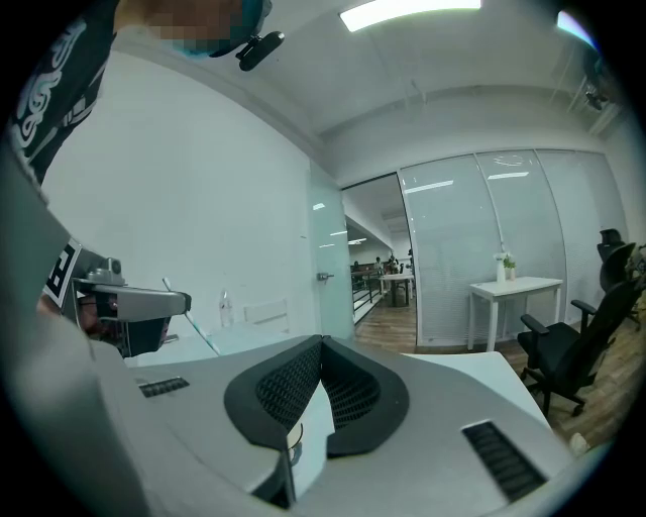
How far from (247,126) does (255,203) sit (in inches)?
28.83

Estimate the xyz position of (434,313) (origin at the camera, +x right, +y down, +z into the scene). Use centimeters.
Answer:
(129.9, 65.2, 151.4)

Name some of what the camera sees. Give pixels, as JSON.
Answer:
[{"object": "cup", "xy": [294, 442]}]

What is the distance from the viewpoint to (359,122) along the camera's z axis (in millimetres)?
2071

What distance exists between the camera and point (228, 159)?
0.86 metres

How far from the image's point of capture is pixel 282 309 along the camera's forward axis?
3.679 ft

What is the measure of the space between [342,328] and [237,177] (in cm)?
184.5

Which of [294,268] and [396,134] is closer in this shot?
[294,268]

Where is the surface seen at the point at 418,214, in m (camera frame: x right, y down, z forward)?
(1.162, -0.536, 1.676)

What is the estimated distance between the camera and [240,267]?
904 millimetres

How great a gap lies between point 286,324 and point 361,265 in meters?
2.74

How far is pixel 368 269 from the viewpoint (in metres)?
3.48

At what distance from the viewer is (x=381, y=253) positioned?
3.31 metres

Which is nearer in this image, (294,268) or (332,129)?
(294,268)

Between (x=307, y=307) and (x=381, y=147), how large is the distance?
2.41 m

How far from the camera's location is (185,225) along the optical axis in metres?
0.64

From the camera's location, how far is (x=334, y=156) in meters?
2.33

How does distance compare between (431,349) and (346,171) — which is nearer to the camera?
(431,349)
